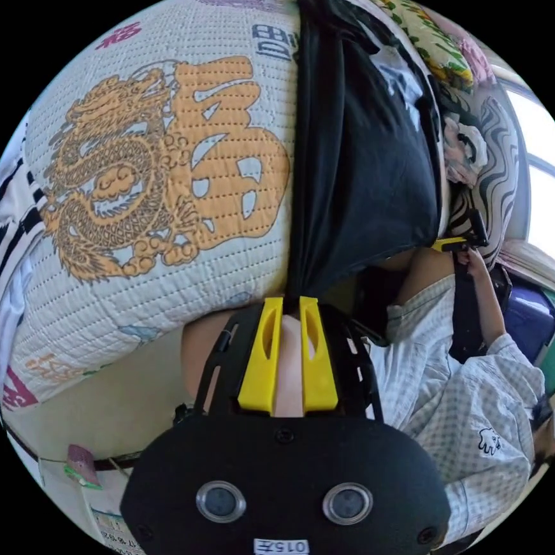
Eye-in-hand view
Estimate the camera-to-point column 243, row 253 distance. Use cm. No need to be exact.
about 14 centimeters
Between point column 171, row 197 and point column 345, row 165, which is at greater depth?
point column 345, row 165
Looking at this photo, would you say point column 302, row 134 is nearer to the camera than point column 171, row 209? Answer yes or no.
no
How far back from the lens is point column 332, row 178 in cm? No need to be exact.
about 16 centimeters
